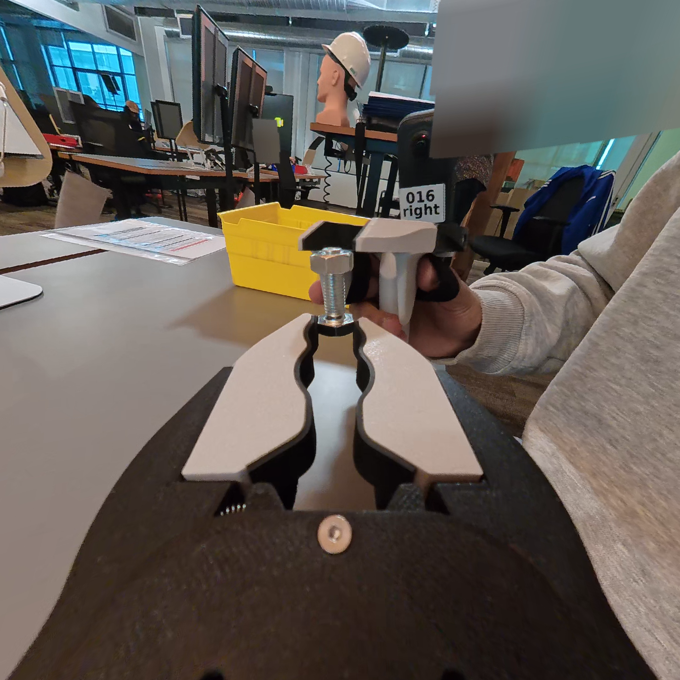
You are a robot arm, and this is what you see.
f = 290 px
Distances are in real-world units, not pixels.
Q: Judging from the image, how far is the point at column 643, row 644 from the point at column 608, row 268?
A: About 25.3 cm
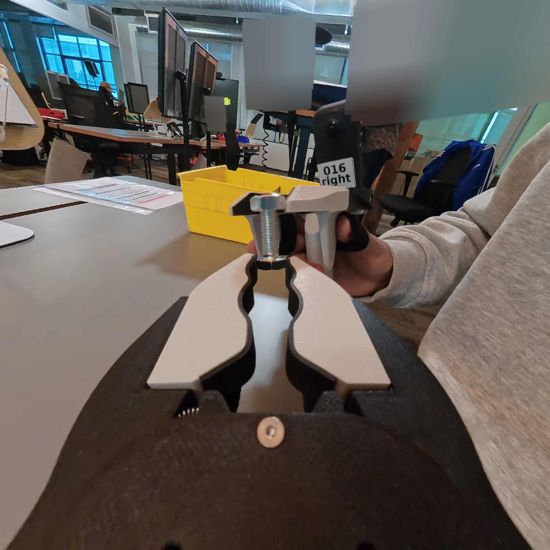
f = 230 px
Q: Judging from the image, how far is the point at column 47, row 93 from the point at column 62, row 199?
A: About 493.6 cm
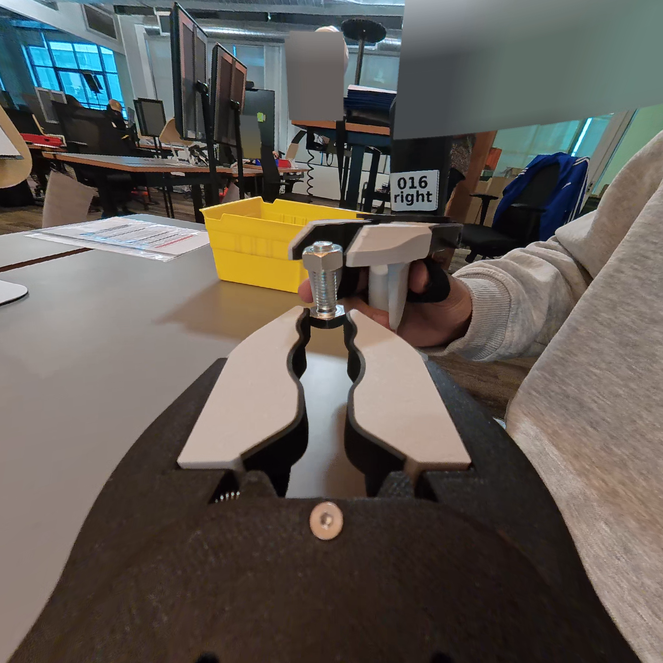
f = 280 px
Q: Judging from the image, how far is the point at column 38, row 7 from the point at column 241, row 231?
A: About 846.3 cm
